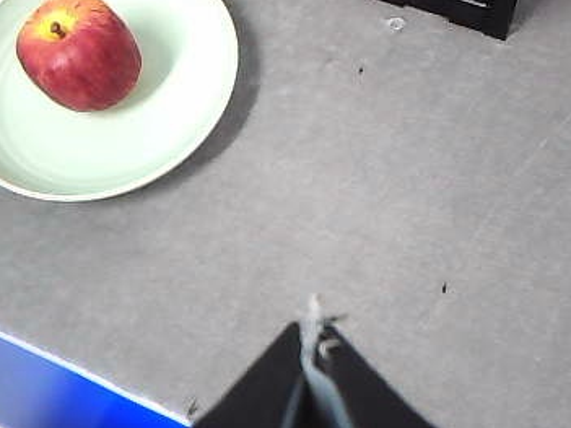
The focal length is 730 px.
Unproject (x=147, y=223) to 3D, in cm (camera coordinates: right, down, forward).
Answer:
(-8.9, 0.6, 47.7)

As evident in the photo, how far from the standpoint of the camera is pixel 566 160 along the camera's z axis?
0.457 m

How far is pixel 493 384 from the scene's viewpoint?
0.411 metres

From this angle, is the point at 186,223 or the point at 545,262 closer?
the point at 545,262

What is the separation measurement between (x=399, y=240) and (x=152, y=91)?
0.201m

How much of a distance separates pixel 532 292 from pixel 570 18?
0.655 ft

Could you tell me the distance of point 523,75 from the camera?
1.592 ft

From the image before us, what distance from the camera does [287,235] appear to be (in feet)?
1.518

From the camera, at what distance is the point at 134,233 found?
0.475 meters

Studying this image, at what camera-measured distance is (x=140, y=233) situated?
0.474 metres

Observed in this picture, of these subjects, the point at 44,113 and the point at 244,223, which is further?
the point at 44,113

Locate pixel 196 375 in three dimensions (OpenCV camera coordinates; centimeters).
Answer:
(-5.2, 9.5, 43.5)

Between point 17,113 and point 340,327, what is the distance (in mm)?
268

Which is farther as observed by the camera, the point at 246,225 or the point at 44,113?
the point at 44,113

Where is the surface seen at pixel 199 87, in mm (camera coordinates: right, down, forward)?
(-59, -87, 504)

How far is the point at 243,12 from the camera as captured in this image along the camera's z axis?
535mm

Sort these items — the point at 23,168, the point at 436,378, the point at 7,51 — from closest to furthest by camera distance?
the point at 436,378 < the point at 23,168 < the point at 7,51

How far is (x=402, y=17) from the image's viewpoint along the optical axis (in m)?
0.517

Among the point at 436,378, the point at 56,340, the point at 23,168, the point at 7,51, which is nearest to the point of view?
the point at 436,378

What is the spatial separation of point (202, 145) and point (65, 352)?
15.7cm

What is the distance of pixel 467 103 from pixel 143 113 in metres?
0.219

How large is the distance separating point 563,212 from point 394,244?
0.105 m

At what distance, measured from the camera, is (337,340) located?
0.397 feet
